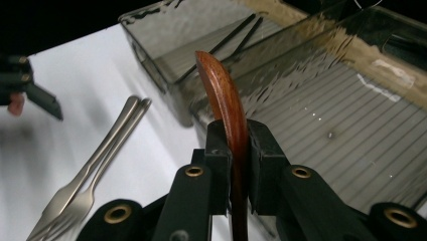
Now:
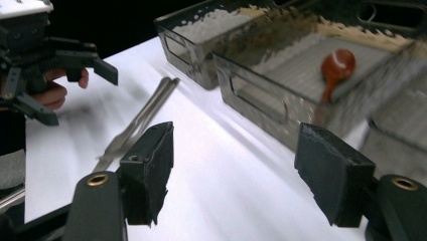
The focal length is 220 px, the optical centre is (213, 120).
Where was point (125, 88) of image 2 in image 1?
[81, 104]
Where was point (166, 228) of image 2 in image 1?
out of view
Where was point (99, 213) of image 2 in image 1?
on the gripper
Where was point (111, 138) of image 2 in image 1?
[54, 190]
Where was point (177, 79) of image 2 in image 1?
[148, 101]
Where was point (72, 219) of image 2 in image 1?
on the gripper
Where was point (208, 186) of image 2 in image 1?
out of view
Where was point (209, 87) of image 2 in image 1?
[186, 123]
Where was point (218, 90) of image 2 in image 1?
[193, 130]
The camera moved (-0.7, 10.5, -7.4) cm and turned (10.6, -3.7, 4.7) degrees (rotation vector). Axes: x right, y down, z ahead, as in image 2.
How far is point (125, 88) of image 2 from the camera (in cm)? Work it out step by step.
Same point in image 1: (81, 104)
Lens distortion: small
With the camera's turn undone = (81, 104) rotated by (-10.6, 3.7, -4.7) degrees = (99, 155)
Parallax in y = 155 - 88 = 67 px
Pixels from centre = 155 - 120 = 35 px
Depth = (focal length × move down - pixels from centre × move ahead) / parallax = (220 × 10.5 - 35 × (-7.4)) / 67 = (2310 - (-259)) / 67 = 2569 / 67 = 38.3 cm
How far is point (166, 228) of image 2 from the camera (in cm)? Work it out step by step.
Same point in image 1: out of view, so can't triangulate
Estimated depth ≈ 19.5 cm
